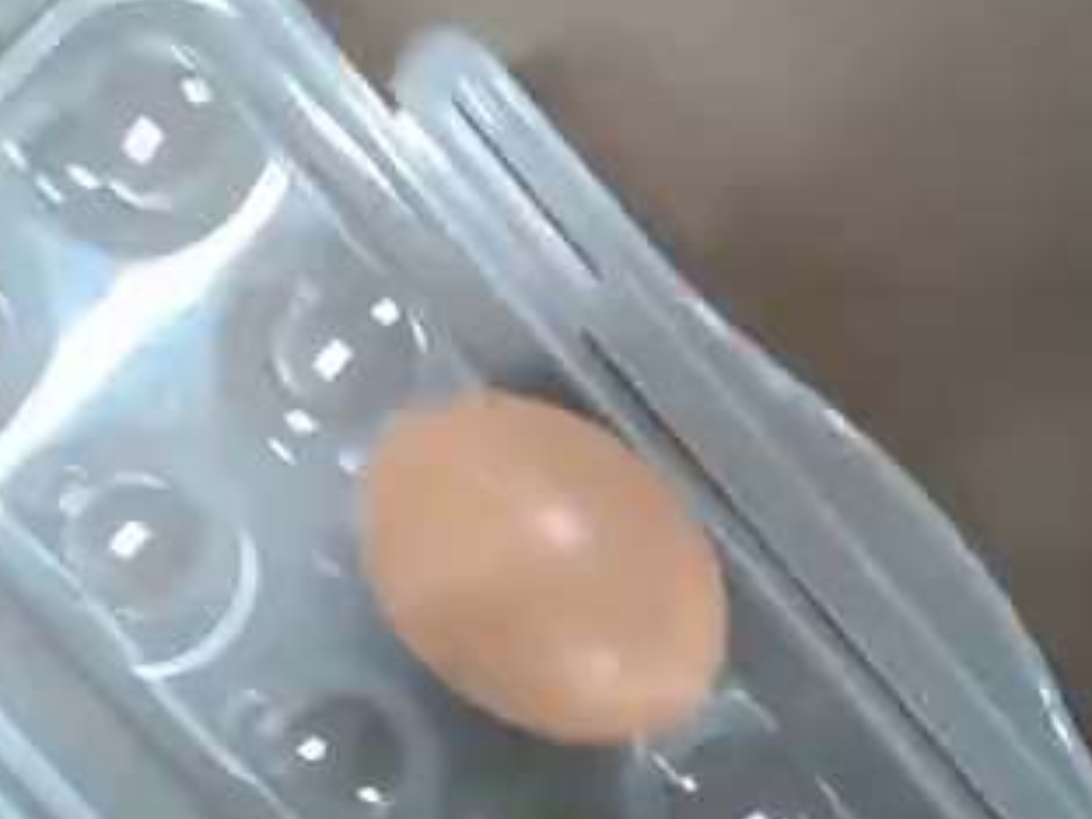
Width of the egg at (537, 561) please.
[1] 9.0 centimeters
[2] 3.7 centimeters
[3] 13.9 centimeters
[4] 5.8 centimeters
[4]
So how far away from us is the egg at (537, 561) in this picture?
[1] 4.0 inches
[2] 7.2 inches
[2]
